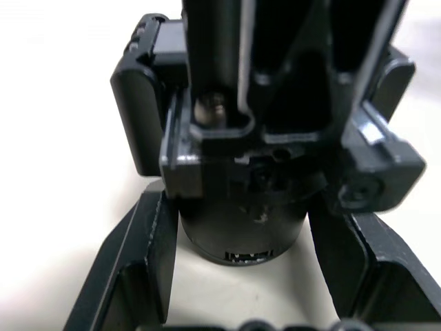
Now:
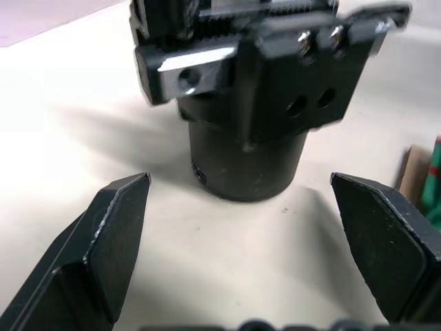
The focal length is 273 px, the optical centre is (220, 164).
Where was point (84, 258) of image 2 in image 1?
on the gripper
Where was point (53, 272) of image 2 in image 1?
on the gripper
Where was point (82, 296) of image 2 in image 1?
on the gripper
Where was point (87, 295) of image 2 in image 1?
on the gripper
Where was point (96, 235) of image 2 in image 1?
on the gripper
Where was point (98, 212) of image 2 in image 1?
on the gripper
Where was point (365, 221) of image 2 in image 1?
on the gripper
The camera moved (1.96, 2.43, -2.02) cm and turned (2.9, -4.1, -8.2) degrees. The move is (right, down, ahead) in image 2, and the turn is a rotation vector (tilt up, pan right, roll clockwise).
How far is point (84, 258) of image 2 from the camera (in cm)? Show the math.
Match in image 1: it moves with the camera, so can't triangulate
Depth by eye ≈ 5.8 cm
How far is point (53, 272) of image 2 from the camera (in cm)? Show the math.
Match in image 1: it moves with the camera, so can't triangulate
Depth by eye ≈ 5.6 cm
